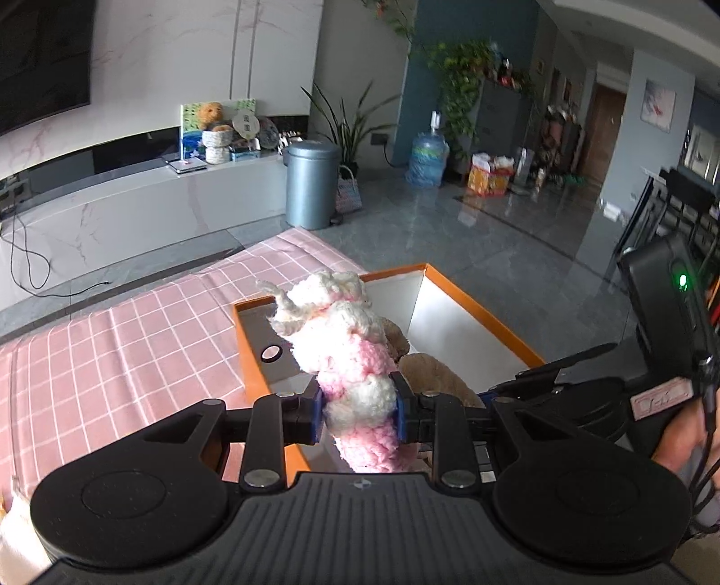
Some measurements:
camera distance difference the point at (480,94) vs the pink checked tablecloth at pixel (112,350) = 1.75 m
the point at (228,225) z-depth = 1.48 m
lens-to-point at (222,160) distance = 1.37 m
